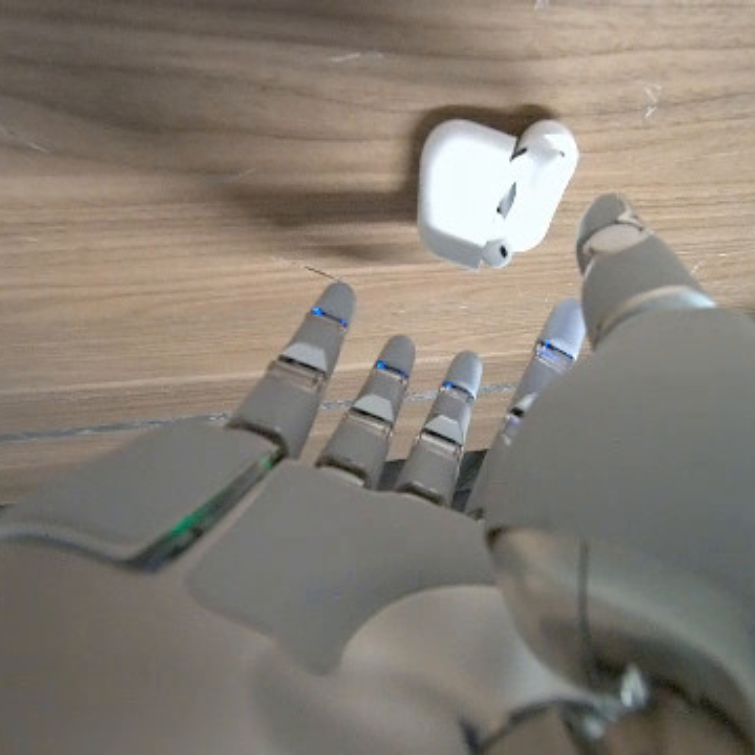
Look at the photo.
(1) How much is the width of the small white airpod (cm)?
Solution: About 5.3cm.
(2) Estimate the distance from the camera to the small white airpod. (Unit: cm)
Solution: 16.6cm, roughly.
